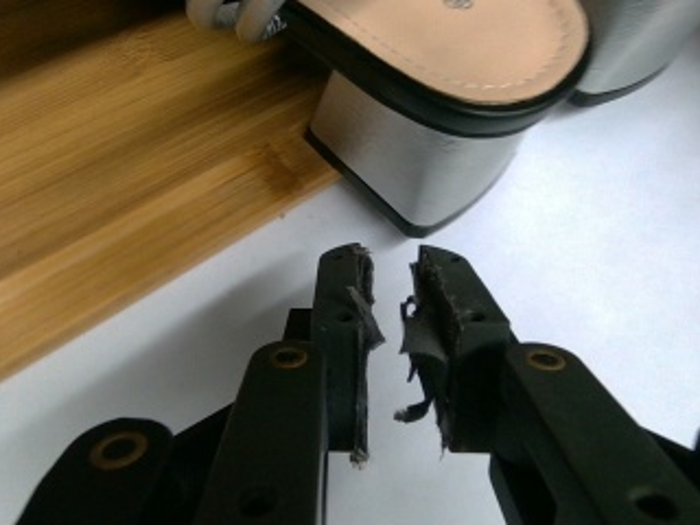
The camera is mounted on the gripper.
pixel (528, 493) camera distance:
65 millimetres
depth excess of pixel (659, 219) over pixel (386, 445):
39 millimetres
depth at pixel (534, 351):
71 millimetres
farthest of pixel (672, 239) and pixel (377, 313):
Pixel (672, 239)
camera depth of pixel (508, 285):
151 millimetres
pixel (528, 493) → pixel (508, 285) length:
93 millimetres
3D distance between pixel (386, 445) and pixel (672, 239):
125 millimetres
